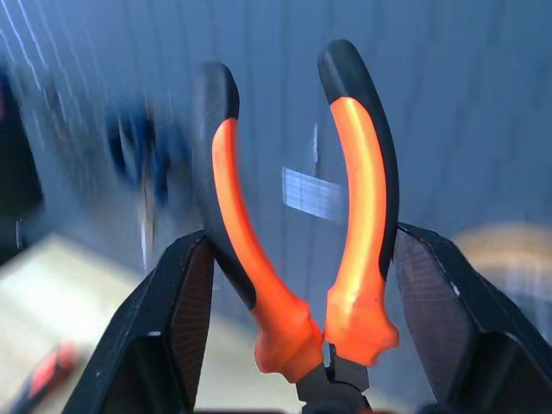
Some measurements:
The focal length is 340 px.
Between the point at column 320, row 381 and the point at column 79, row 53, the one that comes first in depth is the point at column 320, row 381.
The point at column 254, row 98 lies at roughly 21.8 cm from the camera.
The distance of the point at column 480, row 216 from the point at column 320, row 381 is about 15.8 cm.
